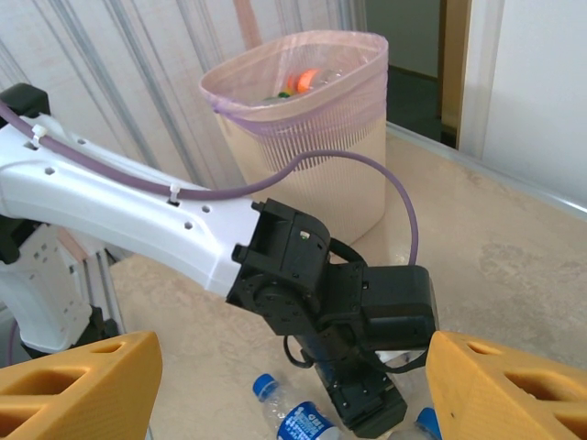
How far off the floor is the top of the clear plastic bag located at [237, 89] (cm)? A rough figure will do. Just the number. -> 30
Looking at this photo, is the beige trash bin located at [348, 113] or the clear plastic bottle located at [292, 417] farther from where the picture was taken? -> beige trash bin
